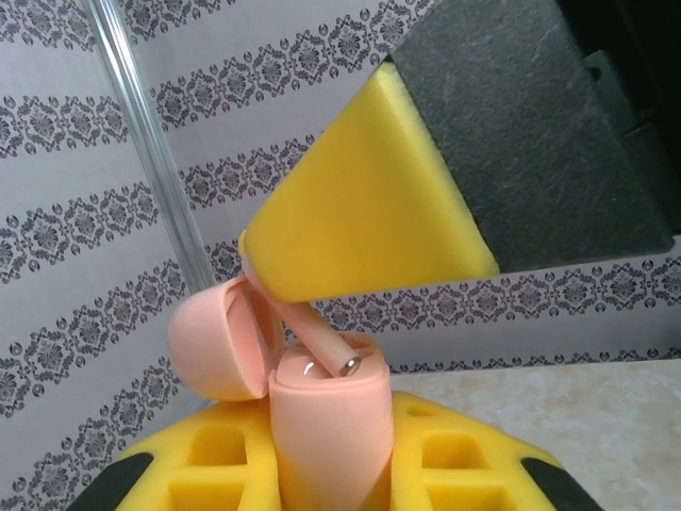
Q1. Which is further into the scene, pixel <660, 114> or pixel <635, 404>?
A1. pixel <635, 404>

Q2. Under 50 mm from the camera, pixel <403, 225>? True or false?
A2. False.

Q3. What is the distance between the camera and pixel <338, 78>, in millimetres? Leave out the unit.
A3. 580

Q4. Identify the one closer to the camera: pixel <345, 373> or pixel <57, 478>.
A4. pixel <345, 373>

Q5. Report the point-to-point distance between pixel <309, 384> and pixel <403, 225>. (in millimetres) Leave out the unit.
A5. 27

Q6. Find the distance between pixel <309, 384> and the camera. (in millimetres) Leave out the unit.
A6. 62

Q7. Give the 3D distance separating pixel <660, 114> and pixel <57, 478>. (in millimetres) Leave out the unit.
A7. 631

